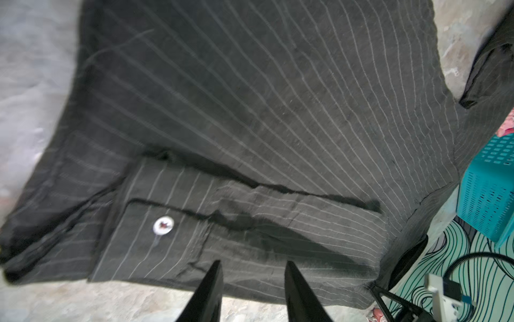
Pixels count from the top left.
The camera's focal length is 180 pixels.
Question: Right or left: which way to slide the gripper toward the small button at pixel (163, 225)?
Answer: left

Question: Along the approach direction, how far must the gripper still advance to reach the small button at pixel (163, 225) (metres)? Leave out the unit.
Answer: 0.035

